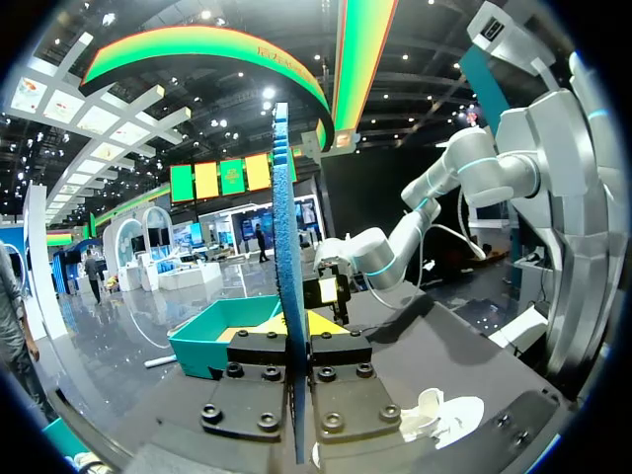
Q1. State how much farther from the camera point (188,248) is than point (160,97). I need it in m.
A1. 2.90

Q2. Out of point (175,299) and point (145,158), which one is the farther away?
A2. point (145,158)

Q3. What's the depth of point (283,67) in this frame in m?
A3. 3.07

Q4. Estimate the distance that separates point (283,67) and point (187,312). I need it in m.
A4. 5.09

